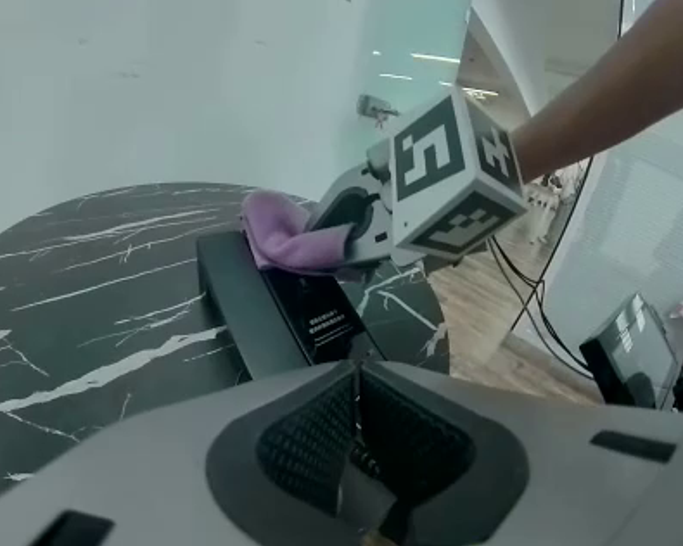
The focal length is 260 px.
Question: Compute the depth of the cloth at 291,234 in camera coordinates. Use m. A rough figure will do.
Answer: 0.25 m.

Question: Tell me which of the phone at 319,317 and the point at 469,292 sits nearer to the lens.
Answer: The phone at 319,317.

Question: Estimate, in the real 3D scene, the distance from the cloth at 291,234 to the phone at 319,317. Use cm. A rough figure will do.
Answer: 8 cm.

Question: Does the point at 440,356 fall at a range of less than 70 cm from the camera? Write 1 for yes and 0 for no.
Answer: 1

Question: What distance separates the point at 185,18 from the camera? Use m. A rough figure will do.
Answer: 0.42 m.

